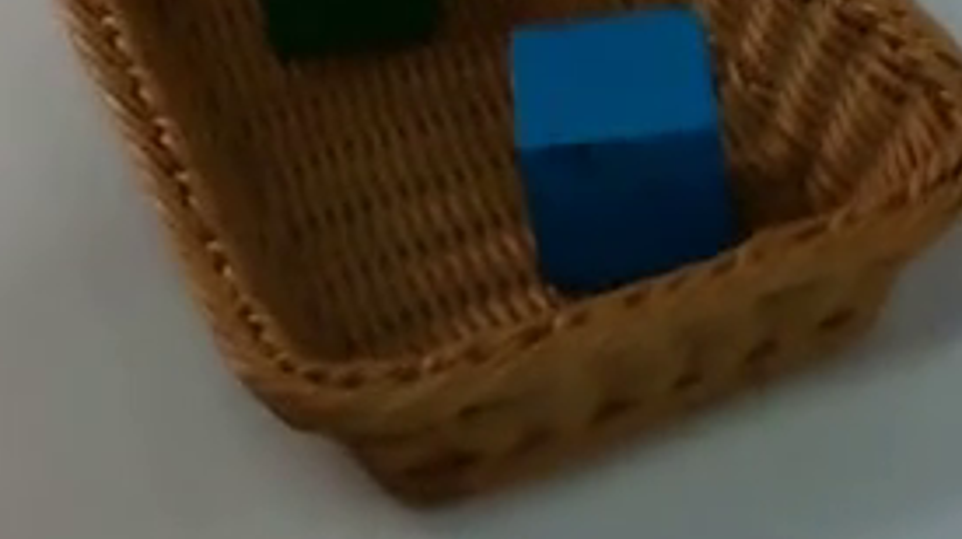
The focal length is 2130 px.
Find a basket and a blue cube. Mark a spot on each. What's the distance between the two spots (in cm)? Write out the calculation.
Basket: pixel (337, 197), depth ~ 58.5 cm
Blue cube: pixel (617, 120), depth ~ 51.7 cm
Difference in the image plane ~ 7.7 cm
Depth difference = 58.5 - 51.7 = 6.8 cm
Distance = sqrt(difference in the image plane**2 + depth difference**2) = sqrt(7.7**2 + 6.8**2) = 10.3 cm
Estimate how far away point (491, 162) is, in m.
0.592
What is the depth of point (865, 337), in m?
0.547
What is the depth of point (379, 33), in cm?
62.6
